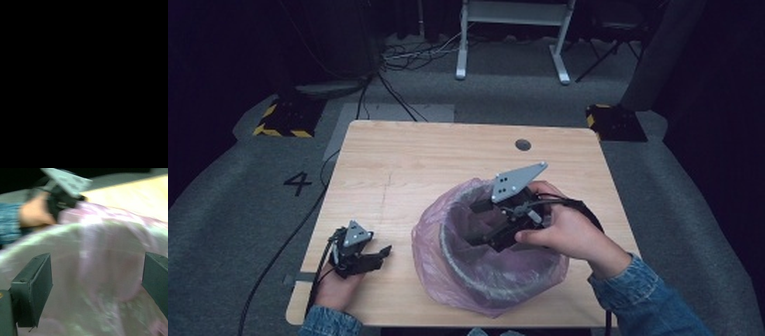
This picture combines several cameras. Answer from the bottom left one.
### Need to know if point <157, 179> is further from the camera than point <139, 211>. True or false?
True

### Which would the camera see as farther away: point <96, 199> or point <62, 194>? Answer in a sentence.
When point <96, 199> and point <62, 194> are compared by camera distance, the farther is point <96, 199>.

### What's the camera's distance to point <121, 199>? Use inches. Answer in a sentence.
From where the picture was taken, point <121, 199> is about 17.8 inches away.

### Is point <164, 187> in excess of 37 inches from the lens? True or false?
False

